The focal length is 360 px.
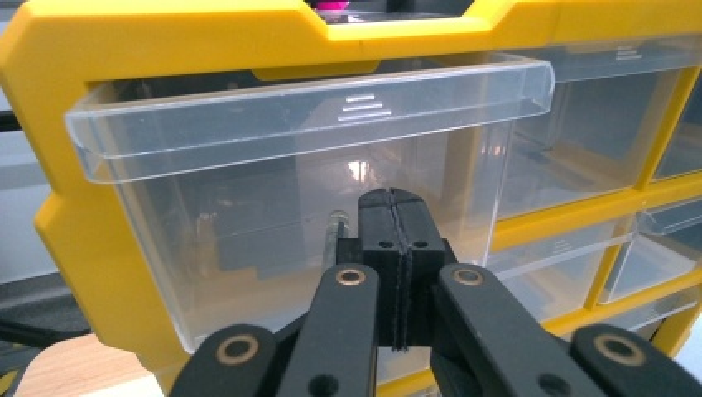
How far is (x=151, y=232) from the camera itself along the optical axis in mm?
105

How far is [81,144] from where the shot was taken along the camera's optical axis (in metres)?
0.06

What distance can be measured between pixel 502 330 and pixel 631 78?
0.17 meters

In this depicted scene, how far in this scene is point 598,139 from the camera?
174 mm

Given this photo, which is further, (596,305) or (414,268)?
(596,305)

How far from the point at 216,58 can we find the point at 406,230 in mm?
65

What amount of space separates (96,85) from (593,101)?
188mm

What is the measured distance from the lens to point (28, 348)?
1.07m

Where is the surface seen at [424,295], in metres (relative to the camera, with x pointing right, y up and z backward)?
(0.018, -0.023, -0.085)

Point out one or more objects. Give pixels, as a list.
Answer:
- clear drawer (317, 199)

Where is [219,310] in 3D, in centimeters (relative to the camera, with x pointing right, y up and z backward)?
(-4.6, -4.0, -12.6)

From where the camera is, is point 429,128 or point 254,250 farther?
point 254,250

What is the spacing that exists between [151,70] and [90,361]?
422mm

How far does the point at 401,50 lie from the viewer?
4.20 inches

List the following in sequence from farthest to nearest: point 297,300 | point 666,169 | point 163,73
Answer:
point 666,169, point 297,300, point 163,73

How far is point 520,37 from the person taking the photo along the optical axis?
0.12 meters

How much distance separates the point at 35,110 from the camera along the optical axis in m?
0.08

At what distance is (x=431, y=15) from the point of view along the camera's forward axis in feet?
0.47
